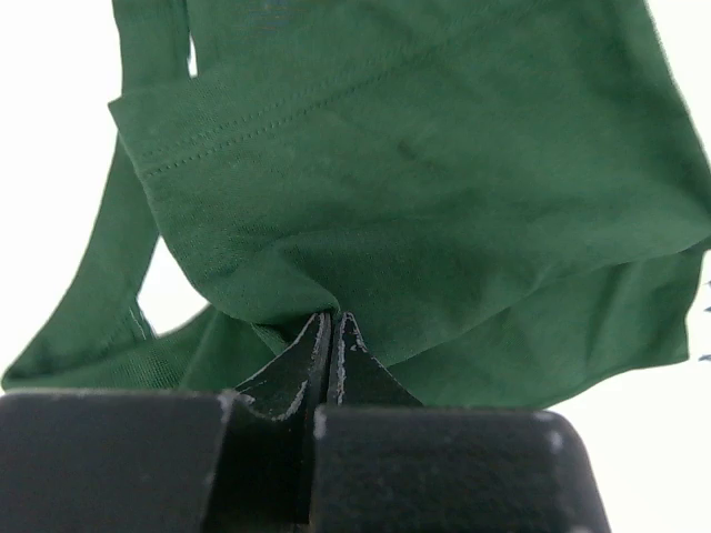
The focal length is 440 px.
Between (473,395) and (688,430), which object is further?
(688,430)

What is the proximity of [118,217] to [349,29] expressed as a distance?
0.10 m

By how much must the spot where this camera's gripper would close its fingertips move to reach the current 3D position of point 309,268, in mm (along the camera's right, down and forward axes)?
(-10, -18, 4)

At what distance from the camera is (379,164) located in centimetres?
15.9

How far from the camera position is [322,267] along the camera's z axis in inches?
6.06

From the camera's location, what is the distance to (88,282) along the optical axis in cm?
15.3

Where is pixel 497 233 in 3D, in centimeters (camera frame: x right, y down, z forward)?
(5.6, -1.4, 17.0)

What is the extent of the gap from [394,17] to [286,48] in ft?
0.13

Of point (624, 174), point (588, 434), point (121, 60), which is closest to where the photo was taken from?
point (121, 60)

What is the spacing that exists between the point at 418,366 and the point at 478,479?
15.2 centimetres

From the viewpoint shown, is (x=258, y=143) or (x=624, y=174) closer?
(x=258, y=143)

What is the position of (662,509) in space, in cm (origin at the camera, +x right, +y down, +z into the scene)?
(17.6, 13.6, 24.5)

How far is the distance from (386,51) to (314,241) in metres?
0.07

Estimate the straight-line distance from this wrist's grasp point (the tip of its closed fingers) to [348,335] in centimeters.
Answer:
3.3

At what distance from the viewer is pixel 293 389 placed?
0.08m

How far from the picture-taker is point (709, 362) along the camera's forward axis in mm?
234

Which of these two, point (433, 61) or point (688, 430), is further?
point (688, 430)

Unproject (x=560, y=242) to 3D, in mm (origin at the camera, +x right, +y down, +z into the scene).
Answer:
(84, -11, 176)

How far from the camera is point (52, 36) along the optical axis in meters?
0.14

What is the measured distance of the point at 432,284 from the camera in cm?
16.4

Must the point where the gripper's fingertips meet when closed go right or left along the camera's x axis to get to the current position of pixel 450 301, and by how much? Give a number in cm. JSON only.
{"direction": "right", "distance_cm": 4.3}

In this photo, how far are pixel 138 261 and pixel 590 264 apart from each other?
18.0 cm

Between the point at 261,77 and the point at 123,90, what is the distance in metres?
0.05

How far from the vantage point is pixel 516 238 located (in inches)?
6.75

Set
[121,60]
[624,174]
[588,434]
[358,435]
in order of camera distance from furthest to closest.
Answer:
[588,434], [624,174], [121,60], [358,435]

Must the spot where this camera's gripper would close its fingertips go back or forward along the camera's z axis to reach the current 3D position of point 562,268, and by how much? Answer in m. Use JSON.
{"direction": "forward", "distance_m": 0.031}

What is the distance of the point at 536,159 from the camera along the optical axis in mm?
174
